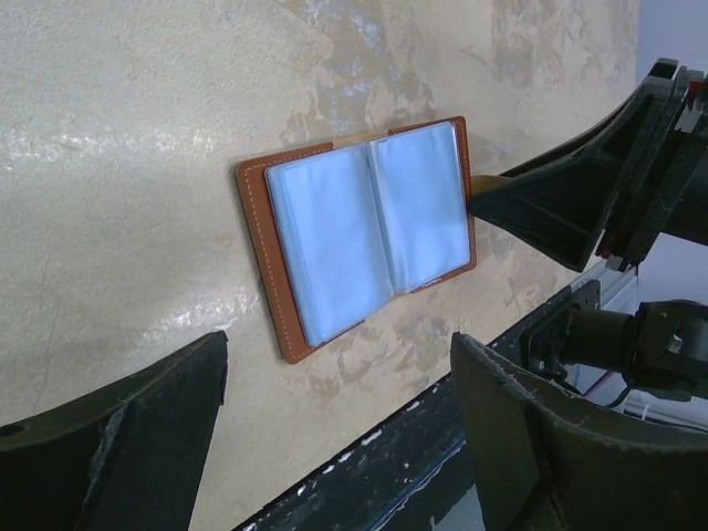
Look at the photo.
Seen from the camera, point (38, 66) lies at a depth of 14.1 centimeters.
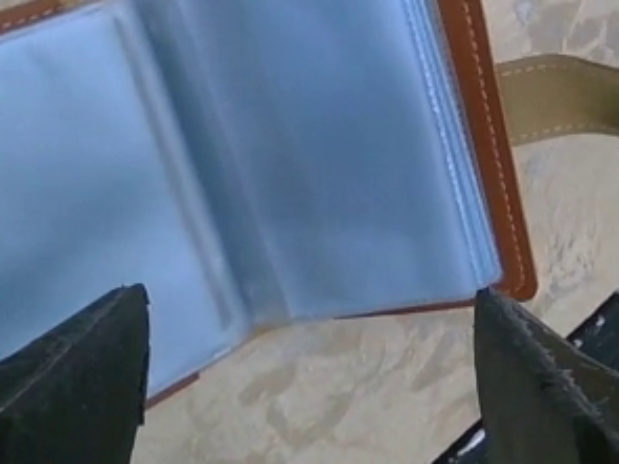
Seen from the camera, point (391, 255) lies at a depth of 20.0 centimeters.
